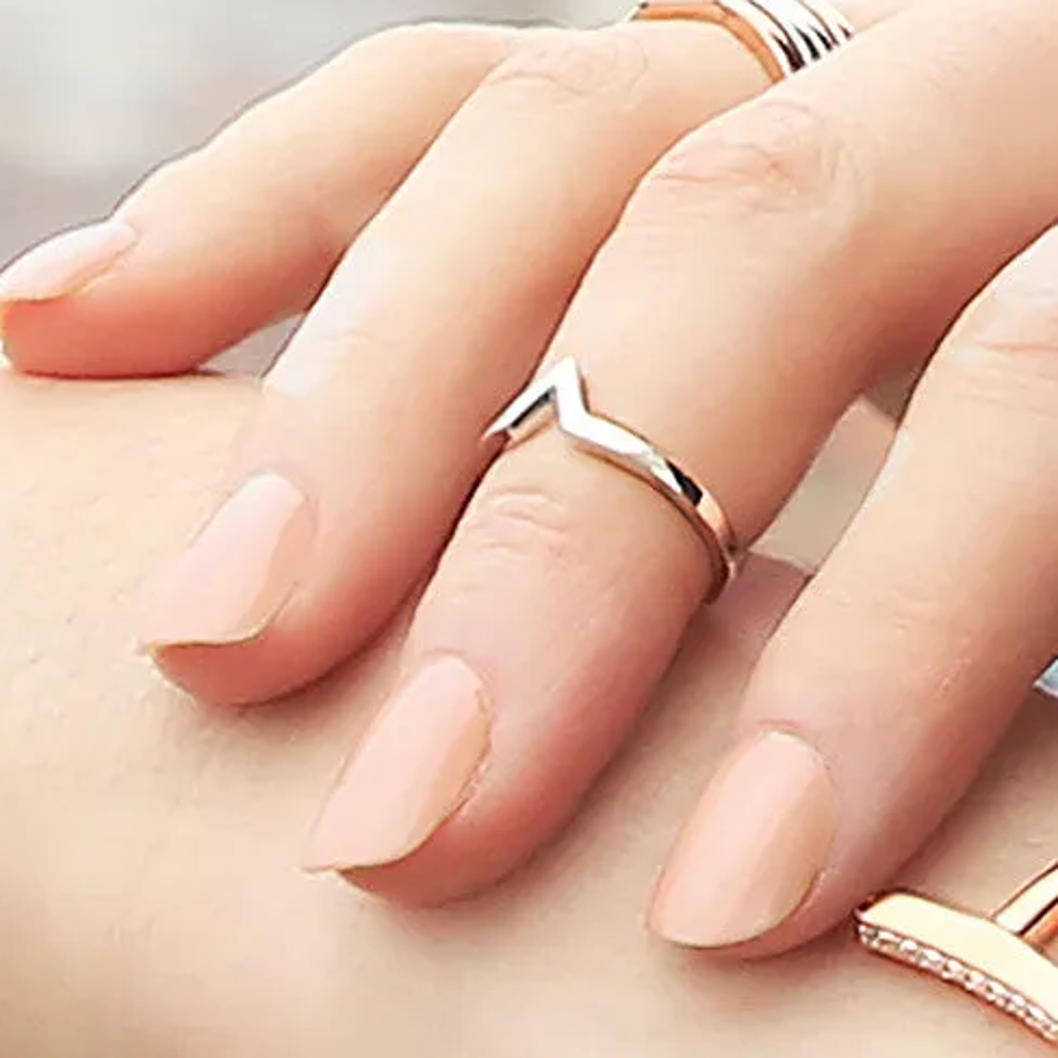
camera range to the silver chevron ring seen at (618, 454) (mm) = 277
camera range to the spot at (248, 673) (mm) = 279
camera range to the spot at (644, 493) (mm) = 277
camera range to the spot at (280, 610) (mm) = 278
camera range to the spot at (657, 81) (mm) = 310
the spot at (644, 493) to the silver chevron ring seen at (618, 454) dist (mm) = 3
